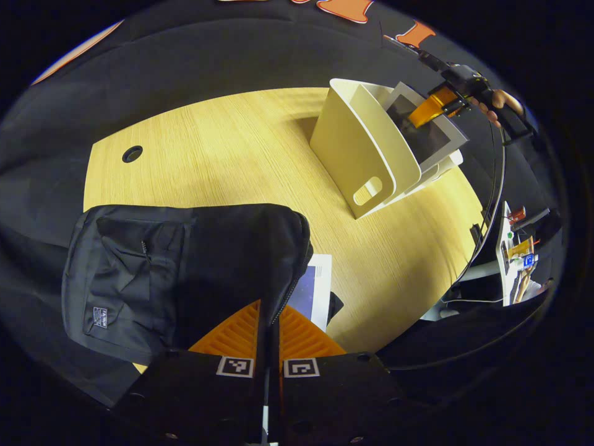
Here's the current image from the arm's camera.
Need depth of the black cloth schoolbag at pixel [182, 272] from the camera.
23.5 cm
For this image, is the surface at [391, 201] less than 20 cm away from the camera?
no
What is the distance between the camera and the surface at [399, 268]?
37.2 cm
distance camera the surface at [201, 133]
37.0 cm
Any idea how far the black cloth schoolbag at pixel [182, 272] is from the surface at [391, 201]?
42.6 cm
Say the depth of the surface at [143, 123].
34.7 cm
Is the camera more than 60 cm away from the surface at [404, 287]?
no
